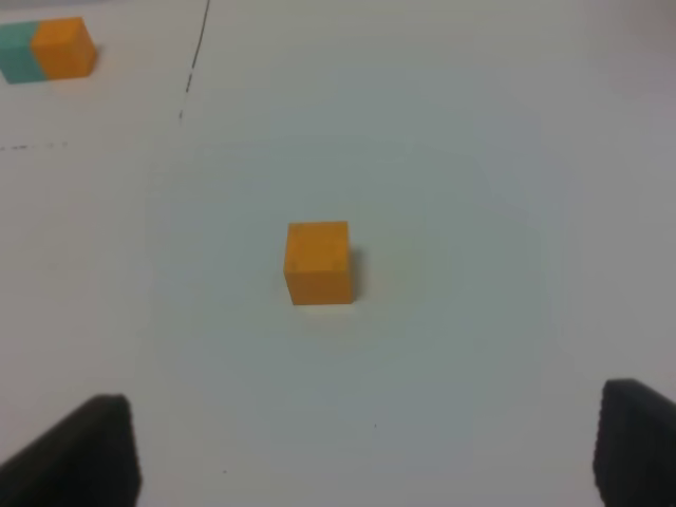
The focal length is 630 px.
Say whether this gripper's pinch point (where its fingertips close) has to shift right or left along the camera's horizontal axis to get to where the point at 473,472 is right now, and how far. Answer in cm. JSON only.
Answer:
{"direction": "right", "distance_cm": 7.2}

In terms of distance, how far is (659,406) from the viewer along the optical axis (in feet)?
0.34

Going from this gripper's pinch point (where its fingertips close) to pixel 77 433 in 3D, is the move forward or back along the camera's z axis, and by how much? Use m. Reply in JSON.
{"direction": "back", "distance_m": 0.020}

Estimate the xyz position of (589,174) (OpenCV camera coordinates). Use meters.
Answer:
(0.194, -0.063, 0.490)

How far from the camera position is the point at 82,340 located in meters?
0.43

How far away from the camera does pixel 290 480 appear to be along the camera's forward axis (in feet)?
1.18

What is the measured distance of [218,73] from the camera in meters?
0.61

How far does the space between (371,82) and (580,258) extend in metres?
0.26

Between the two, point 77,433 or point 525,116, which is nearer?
point 77,433

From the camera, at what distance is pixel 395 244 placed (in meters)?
0.46

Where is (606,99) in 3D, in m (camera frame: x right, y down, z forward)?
(0.229, -0.133, 0.544)

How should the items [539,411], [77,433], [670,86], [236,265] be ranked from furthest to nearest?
[670,86], [236,265], [539,411], [77,433]

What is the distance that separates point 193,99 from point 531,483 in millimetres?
432

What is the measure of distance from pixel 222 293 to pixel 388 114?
0.22 m

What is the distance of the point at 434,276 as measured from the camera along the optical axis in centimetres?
44.1

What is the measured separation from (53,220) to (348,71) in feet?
0.95

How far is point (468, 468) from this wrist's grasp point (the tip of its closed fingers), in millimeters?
261

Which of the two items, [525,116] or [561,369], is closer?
[561,369]

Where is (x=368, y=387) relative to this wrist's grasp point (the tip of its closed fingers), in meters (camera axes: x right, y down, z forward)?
(0.015, 0.049, 0.272)

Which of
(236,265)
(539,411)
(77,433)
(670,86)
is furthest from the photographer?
(670,86)

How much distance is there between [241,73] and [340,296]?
0.29 metres

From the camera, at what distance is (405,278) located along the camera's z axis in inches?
17.39

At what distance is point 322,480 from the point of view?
35.8 cm

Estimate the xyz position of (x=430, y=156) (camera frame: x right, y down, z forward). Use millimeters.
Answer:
(77, -82, 517)

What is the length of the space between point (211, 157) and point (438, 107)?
20.1 centimetres

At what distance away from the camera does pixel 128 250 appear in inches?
18.81
